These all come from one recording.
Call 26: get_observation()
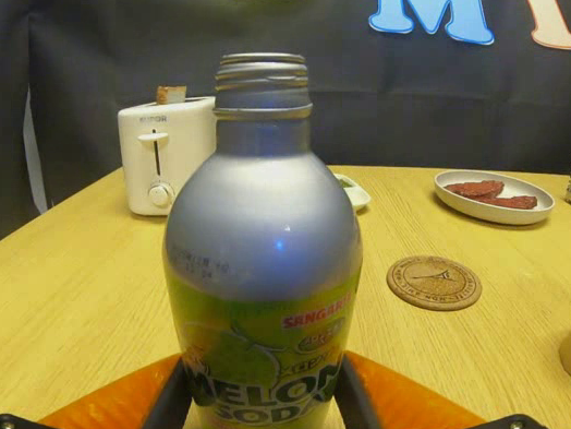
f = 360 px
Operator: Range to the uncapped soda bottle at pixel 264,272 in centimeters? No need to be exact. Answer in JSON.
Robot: {"estimate_cm": 8}
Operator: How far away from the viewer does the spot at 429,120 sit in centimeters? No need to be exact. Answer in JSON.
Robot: {"estimate_cm": 74}
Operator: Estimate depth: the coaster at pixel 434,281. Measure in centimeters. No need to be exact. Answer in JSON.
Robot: {"estimate_cm": 31}
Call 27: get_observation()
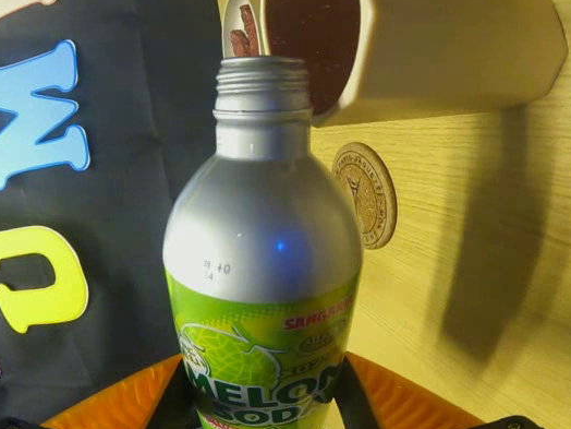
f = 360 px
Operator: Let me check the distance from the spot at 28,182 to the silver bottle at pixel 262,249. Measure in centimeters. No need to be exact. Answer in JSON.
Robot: {"estimate_cm": 77}
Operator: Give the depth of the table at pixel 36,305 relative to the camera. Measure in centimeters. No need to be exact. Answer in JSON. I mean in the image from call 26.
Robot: {"estimate_cm": 26}
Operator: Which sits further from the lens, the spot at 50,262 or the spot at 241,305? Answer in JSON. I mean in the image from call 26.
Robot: {"estimate": "spot at 50,262"}
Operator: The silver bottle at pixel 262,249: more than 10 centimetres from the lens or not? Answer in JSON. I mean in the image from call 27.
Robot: {"estimate": false}
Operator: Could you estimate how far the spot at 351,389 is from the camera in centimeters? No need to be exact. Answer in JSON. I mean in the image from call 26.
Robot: {"estimate_cm": 11}
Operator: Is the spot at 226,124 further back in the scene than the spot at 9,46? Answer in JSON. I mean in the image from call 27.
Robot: {"estimate": false}
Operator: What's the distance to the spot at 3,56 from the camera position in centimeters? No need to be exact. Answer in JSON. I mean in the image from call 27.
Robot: {"estimate_cm": 54}
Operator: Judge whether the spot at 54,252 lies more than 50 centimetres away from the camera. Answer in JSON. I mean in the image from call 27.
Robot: {"estimate": true}
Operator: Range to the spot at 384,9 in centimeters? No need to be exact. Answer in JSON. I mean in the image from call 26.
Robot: {"estimate_cm": 64}
